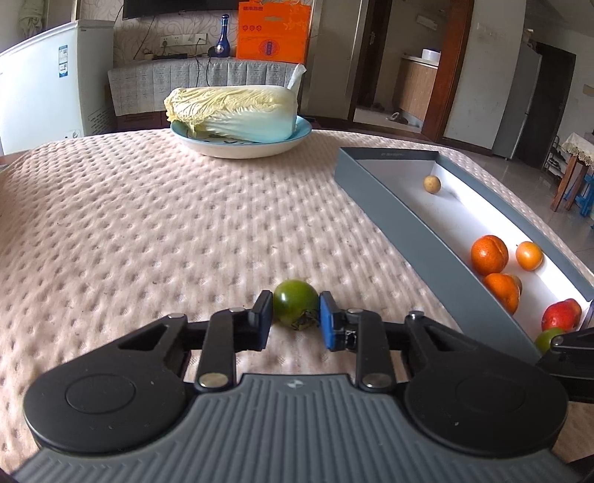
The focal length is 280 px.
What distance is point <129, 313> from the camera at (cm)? 15.1 cm
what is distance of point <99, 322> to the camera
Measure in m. 0.139 m
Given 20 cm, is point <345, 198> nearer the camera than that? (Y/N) N
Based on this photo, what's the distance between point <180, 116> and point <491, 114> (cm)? 309.4 cm
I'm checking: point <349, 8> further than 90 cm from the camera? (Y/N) Y
